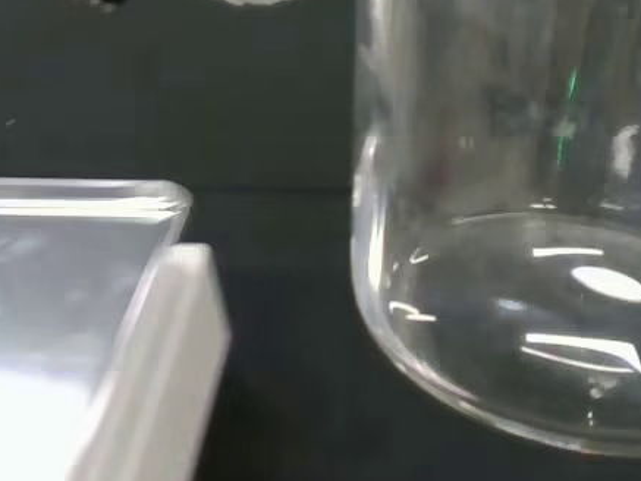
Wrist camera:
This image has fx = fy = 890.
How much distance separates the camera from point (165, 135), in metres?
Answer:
0.510 metres
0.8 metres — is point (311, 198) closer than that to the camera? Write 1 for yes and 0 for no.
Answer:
1
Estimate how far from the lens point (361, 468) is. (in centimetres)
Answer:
31.5 centimetres
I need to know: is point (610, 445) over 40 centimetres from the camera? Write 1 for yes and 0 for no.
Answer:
0
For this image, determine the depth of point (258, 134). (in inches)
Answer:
19.9 inches
